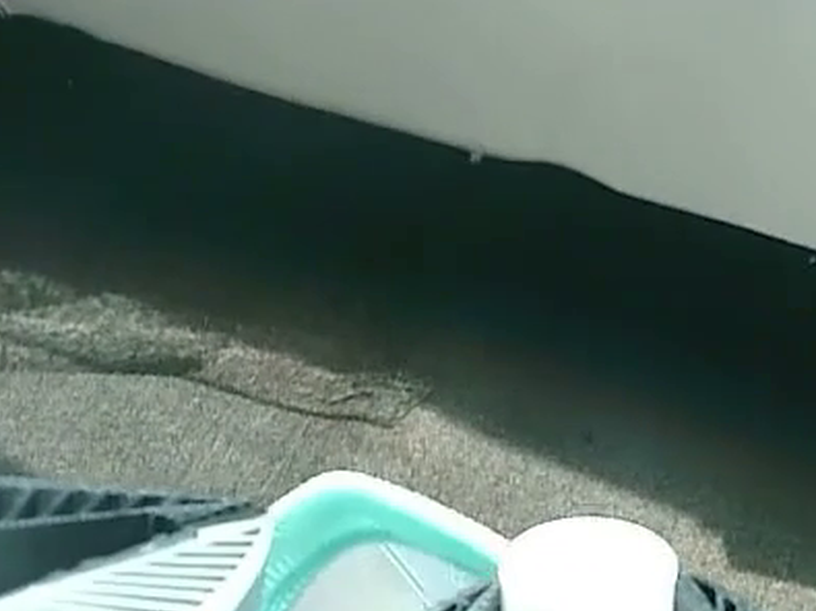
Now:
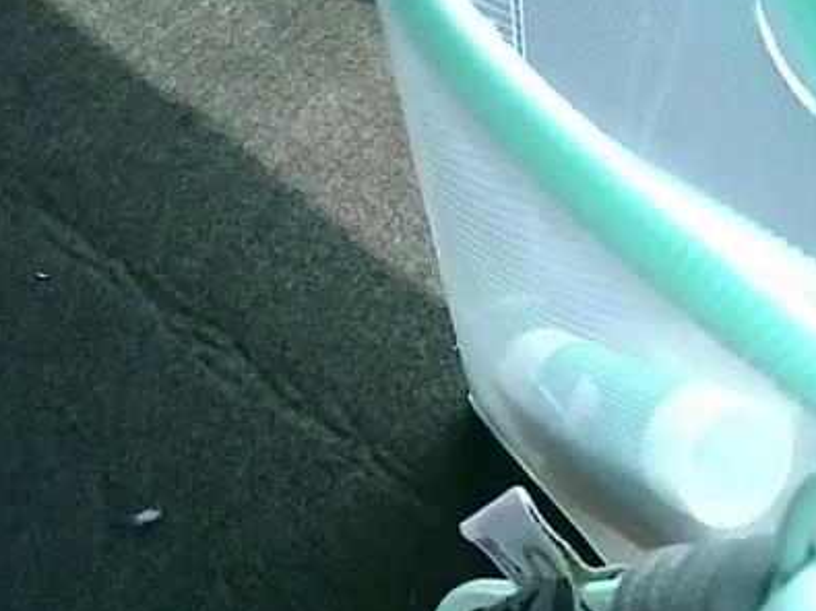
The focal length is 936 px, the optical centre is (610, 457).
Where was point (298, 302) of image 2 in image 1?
out of view
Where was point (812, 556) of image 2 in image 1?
out of view
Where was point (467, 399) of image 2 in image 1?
out of view
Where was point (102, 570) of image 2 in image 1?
out of view
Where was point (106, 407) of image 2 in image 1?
out of view
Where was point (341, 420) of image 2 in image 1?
out of view
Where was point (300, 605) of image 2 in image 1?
out of view
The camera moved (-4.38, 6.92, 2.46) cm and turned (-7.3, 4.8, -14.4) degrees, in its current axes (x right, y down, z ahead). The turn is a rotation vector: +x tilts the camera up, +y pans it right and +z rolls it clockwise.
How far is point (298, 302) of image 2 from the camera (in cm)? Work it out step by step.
Same point in image 1: out of view, so can't triangulate
Depth by eye: about 28.0 cm
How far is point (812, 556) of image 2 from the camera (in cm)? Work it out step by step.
Same point in image 1: out of view, so can't triangulate
Depth by eye: about 9.7 cm
